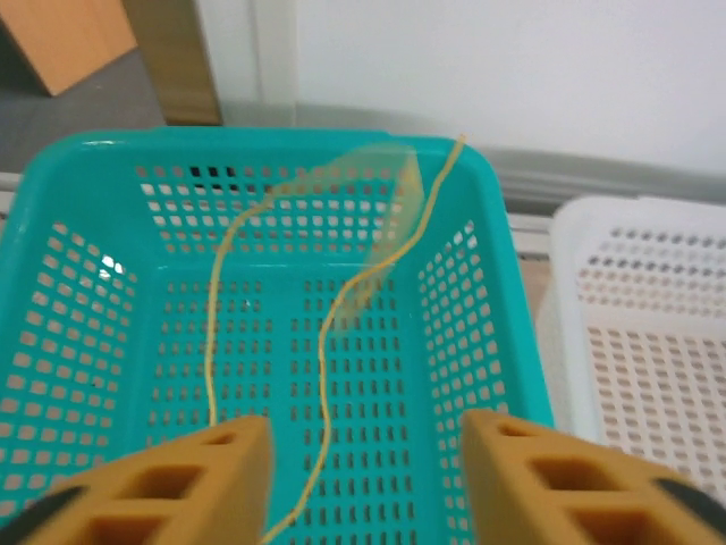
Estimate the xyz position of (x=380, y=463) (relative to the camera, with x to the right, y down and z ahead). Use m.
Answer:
(0.014, 0.123, 0.280)

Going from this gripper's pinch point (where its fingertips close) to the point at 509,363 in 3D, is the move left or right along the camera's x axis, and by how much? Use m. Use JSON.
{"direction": "right", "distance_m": 0.074}

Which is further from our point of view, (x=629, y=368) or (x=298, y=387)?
(x=629, y=368)

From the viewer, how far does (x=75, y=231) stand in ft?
0.82

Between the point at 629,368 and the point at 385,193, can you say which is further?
the point at 629,368

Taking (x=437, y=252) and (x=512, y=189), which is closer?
(x=437, y=252)

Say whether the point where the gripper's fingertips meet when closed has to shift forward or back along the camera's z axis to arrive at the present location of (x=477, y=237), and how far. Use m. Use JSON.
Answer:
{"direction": "forward", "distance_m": 0.162}

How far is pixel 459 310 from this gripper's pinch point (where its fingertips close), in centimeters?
19.0

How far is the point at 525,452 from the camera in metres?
0.07

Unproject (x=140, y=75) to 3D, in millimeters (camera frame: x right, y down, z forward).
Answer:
(-688, -611, 1380)

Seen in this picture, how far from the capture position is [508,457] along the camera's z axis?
0.07 meters

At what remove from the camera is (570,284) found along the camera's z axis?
0.24 meters

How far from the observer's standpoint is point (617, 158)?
1.313 feet

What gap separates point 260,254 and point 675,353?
326 millimetres

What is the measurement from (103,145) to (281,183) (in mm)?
102

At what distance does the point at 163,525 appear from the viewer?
0.184 feet

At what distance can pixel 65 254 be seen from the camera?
0.795 feet

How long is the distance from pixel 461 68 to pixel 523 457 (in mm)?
317

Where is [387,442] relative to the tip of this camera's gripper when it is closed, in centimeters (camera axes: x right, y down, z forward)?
(1.8, 7.7, 19.1)

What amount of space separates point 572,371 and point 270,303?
0.654 feet

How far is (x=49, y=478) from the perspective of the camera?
219mm

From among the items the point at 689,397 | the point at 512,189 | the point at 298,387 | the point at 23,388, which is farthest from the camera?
the point at 512,189

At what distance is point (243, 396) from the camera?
0.29 metres

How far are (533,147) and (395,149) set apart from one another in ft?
0.63

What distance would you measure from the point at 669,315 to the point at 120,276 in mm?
403

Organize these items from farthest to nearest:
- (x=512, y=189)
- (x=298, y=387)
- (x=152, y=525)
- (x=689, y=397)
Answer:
(x=512, y=189) > (x=689, y=397) > (x=298, y=387) > (x=152, y=525)

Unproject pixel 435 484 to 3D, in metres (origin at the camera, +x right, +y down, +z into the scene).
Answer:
(0.047, 0.133, 0.273)
